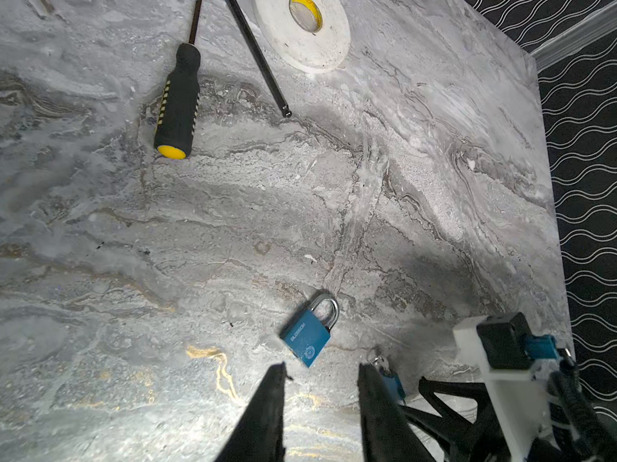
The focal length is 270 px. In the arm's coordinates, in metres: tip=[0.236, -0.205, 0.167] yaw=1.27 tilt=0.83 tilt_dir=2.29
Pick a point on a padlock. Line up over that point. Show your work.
Padlock: pixel (307, 334)
Going straight down, the gripper lands at: (227, 331)
Error right in the picture ≈ 0.068 m
Error up in the picture ≈ -0.006 m
Picture right, in the arm's axes = (cos(yaw), sin(yaw)) = (cos(1.27), sin(1.27)) = (0.296, 0.955)
Picture up, in the arm's axes = (-sin(yaw), cos(yaw)) = (-0.955, 0.296)
Move = error right × picture right + error up × picture up = 0.068 × (0.296, 0.955) + (-0.006) × (-0.955, 0.296) = (0.026, 0.063) m
Goal = tip + move = (0.236, -0.205) + (0.026, 0.063) = (0.262, -0.142) m
Distance to move = √(0.026² + 0.063²) = 0.068 m
Lined up already (within 0.02 m)? 0.068 ≥ 0.02, so no
